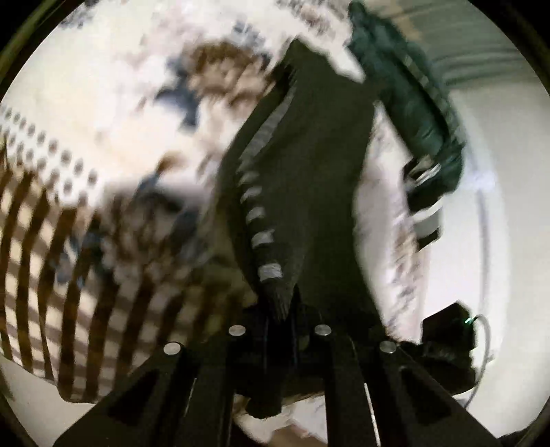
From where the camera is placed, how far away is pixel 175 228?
0.160 m

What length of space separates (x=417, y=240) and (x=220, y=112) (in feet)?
2.373

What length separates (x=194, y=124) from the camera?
17.6cm

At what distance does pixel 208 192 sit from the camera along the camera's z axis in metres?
0.181

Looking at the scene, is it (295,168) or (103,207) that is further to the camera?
(295,168)

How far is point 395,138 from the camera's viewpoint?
602mm

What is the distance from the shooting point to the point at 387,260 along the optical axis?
443 mm

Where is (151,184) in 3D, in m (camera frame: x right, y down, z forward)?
(-0.103, -0.037, 0.149)

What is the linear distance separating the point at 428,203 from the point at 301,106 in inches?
22.34

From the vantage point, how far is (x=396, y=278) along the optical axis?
0.480 meters

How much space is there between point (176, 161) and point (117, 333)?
6.13 inches

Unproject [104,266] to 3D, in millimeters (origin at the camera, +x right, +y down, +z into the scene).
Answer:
(-132, 28, 119)

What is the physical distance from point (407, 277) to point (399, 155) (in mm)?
414

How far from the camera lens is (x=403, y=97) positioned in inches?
19.12

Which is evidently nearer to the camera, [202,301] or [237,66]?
[202,301]

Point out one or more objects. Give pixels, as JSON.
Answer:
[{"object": "black garment", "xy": [309, 179]}, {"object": "green light", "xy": [469, 321]}]

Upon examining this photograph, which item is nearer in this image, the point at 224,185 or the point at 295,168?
the point at 224,185

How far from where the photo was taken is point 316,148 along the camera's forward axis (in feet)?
0.845
